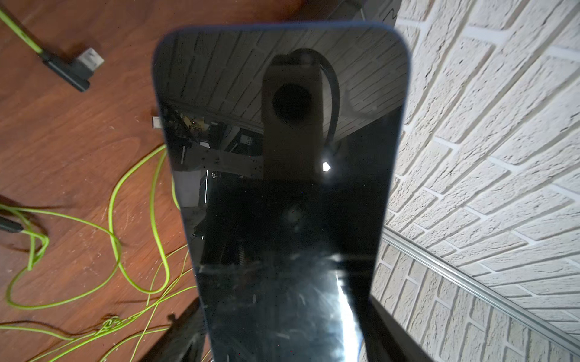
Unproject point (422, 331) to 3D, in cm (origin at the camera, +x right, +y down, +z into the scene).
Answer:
(40.3, 40.2, 59.5)

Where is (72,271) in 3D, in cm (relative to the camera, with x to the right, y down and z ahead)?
(-16.4, 6.1, 15.5)

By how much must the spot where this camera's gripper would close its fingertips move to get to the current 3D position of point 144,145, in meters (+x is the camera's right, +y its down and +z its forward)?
(-0.110, -0.080, 0.063)

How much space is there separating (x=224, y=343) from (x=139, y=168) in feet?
0.47

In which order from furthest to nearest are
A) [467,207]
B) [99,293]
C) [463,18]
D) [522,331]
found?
[522,331], [467,207], [463,18], [99,293]

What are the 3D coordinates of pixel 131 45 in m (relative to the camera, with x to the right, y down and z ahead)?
(-0.096, -0.082, 0.125)

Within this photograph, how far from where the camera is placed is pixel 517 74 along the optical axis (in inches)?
10.82

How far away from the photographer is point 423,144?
430mm

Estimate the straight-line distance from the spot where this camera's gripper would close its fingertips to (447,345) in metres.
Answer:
0.76

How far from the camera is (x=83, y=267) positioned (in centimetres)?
16.1

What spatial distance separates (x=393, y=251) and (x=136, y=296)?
29.19 inches

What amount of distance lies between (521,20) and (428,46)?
3.72 inches

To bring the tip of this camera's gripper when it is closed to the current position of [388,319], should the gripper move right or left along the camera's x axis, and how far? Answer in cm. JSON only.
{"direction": "right", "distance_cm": 3.5}

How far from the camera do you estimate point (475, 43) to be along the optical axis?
0.28 meters

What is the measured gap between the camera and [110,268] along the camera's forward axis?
181mm

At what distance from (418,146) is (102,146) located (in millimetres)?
515

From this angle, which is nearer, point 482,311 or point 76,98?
point 76,98

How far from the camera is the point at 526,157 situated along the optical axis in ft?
1.10

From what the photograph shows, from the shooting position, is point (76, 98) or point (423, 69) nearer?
point (76, 98)

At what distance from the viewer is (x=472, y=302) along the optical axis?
62.5 centimetres

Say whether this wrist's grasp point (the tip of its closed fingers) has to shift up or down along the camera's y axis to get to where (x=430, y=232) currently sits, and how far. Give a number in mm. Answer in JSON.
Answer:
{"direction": "down", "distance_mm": 82}

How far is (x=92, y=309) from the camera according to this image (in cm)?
18.4

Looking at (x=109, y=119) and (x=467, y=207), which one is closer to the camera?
(x=109, y=119)

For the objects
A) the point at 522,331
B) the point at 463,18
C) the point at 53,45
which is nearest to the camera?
the point at 53,45

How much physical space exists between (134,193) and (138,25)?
113 millimetres

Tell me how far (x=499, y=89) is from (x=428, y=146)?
141 millimetres

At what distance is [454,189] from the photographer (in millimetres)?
460
